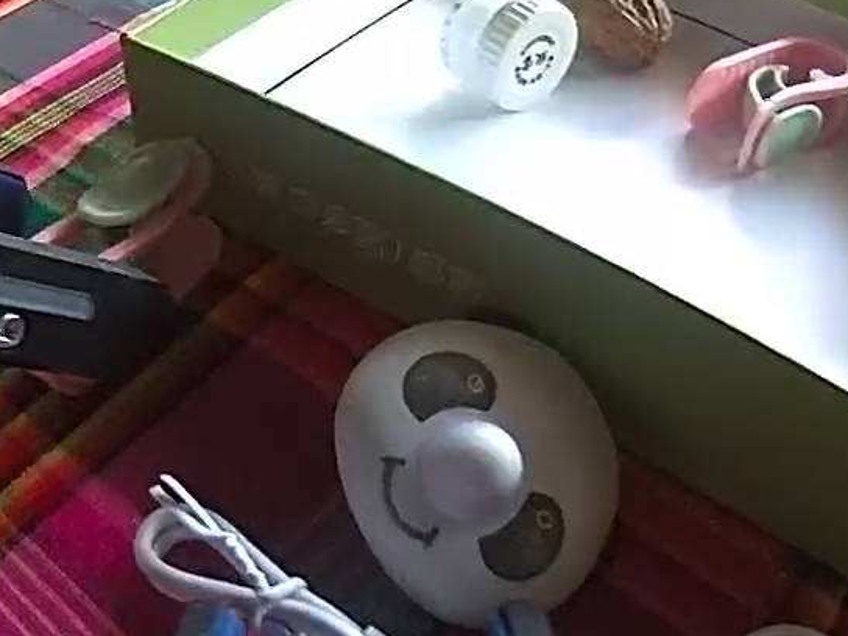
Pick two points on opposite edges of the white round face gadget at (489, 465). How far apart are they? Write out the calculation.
True size ≈ 3.9 cm
Endpoints: (346, 501), (610, 435)
Apparent size = √((610 − 346)² + (501 − 435)²) = 272 px
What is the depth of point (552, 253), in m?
0.13
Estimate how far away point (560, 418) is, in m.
0.13
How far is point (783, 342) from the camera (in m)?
0.17
